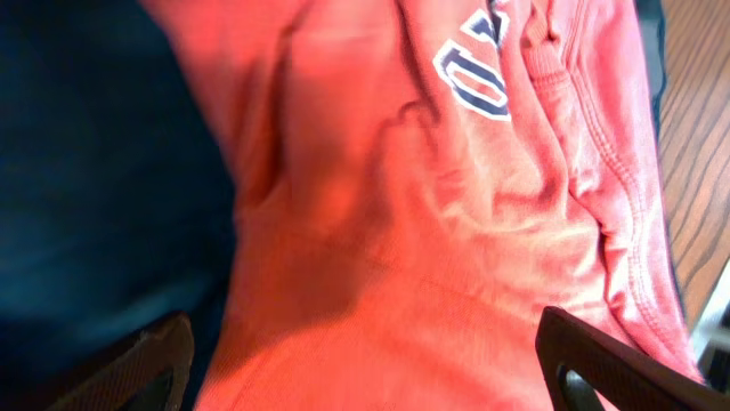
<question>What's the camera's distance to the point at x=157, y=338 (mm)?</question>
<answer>81 millimeters</answer>
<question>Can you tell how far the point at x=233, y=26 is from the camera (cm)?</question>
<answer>15.2 centimeters</answer>
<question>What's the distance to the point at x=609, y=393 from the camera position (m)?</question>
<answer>0.070 meters</answer>
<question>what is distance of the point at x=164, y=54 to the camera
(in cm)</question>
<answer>14.4 centimeters</answer>
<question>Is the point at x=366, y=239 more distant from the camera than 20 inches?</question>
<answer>no</answer>
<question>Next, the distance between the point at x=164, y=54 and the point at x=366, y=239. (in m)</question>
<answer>0.112 meters</answer>
